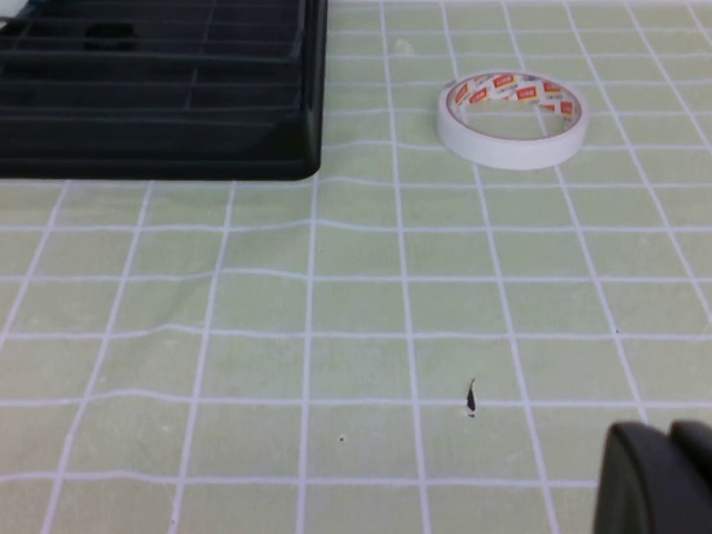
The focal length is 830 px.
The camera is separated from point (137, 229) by 46.2 cm.
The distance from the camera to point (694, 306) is 43.0 cm.
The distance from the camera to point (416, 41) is 64.1 cm.
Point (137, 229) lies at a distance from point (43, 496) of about 17.2 cm.
